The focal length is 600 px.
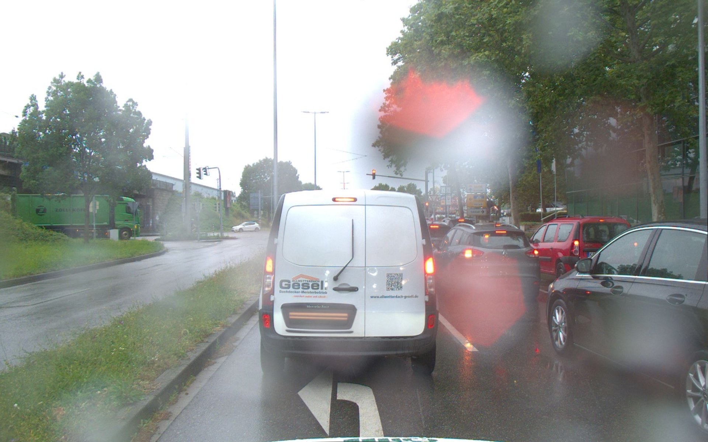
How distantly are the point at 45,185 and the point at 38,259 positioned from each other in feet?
32.3

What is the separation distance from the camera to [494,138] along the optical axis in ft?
110

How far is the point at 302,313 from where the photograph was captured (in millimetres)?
5432

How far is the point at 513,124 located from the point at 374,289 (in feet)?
82.9

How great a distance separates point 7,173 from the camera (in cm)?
4951

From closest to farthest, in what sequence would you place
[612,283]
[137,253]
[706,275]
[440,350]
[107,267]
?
[706,275] < [440,350] < [612,283] < [107,267] < [137,253]

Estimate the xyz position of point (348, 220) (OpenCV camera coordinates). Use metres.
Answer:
(-0.10, 0.03, 5.48)

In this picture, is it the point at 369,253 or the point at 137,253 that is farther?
the point at 137,253

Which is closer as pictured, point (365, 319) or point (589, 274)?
point (365, 319)

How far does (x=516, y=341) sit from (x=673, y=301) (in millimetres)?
6898

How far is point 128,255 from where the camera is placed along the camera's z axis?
26971 millimetres

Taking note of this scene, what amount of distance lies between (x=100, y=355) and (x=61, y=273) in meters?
15.9

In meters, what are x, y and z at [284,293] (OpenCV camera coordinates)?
(-0.69, 0.67, 5.51)

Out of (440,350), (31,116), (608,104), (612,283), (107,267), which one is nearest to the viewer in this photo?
(440,350)

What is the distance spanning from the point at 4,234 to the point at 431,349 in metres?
29.4

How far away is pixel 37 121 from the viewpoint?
3051 centimetres

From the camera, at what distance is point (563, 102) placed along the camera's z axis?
23.9 metres

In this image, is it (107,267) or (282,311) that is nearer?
(282,311)

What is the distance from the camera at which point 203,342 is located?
6.47 m

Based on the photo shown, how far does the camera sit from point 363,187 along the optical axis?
5.61 m

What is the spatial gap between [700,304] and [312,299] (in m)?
3.15

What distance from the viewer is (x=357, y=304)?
545 centimetres

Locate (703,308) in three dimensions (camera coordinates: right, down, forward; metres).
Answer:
(2.49, 0.63, 4.33)
